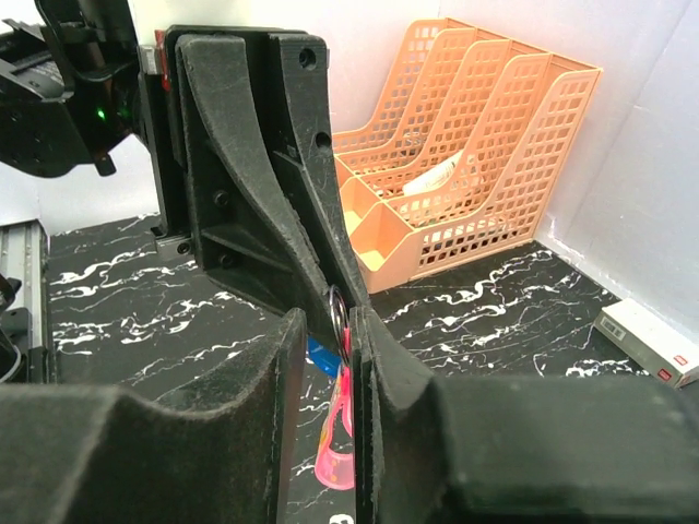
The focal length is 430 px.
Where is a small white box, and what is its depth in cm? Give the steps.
Location: (644, 338)
Endpoints: (637, 362), (664, 323)
Span in pixels = sqrt((664 - 637)^2 + (362 - 323)^2) = 47 px
True span ≈ 6.1 cm
Depth = focal length * true span / span in pixels = 430 * 6.1 / 47 = 55.8 cm
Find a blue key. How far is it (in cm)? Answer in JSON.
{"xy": [320, 358], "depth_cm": 17.1}
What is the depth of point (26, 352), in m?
0.48
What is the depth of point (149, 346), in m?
0.50
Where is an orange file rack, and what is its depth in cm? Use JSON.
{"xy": [481, 164], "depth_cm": 66.8}
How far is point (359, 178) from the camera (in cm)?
66.1
